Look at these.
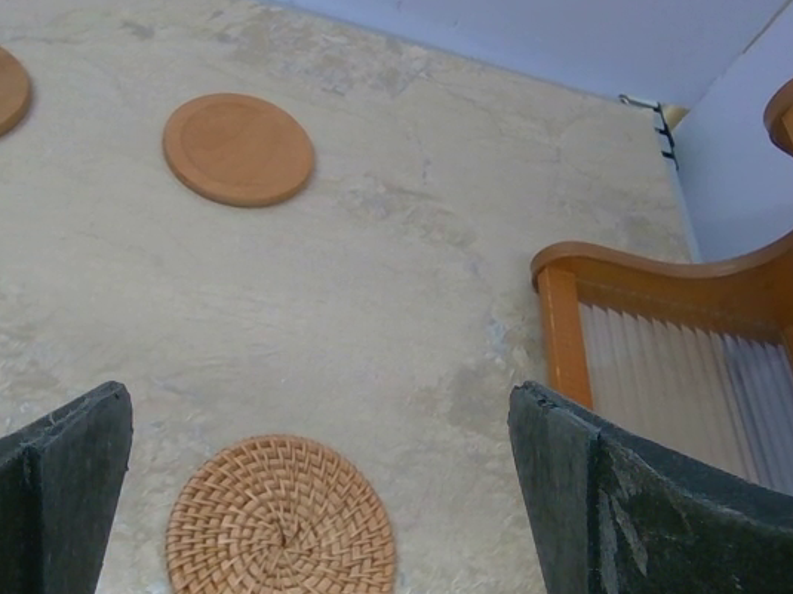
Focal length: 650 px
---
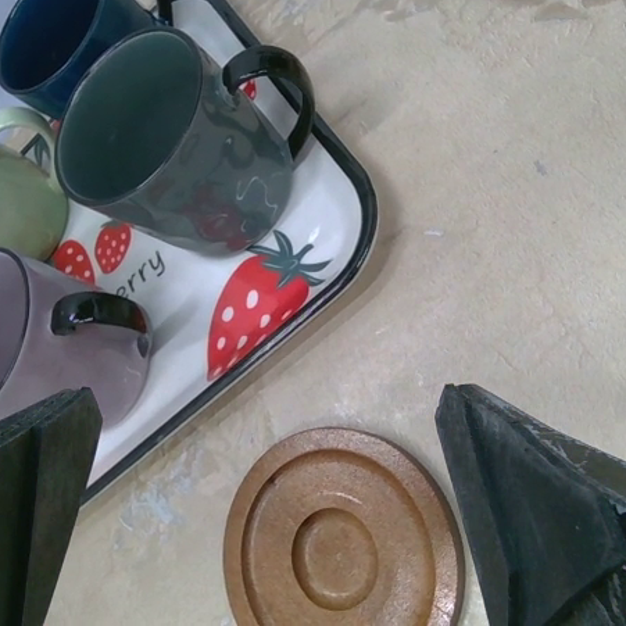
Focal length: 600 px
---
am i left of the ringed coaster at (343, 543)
Yes
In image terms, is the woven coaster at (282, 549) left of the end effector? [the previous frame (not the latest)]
Yes
